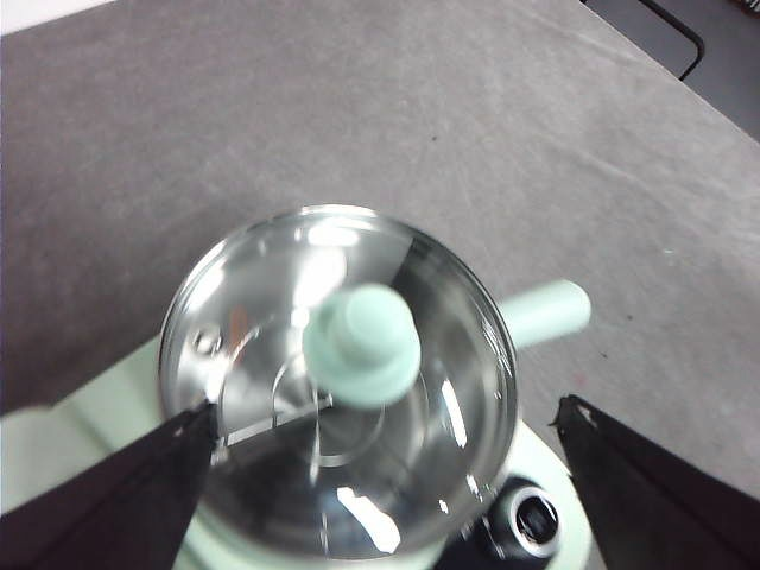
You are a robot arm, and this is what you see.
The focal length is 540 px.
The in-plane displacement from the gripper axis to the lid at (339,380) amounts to 20 mm to the left and 37 mm down.
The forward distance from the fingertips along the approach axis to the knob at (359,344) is 74 mm.
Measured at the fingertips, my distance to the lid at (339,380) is 89 mm.
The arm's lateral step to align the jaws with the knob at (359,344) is 12 mm to the left.
